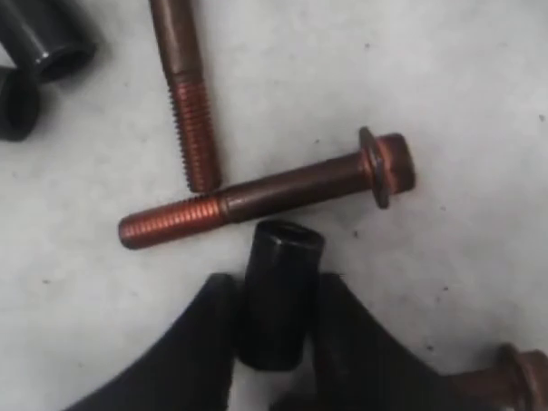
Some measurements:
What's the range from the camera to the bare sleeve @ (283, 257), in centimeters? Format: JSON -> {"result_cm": 10.3}
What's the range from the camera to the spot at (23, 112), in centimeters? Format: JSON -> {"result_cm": 10.6}
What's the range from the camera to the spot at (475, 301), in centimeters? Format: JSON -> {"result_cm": 12.3}
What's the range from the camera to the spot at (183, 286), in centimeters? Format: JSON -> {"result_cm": 12.3}
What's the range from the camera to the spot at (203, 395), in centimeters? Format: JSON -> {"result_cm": 7.2}
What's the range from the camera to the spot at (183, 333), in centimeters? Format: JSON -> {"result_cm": 8.6}
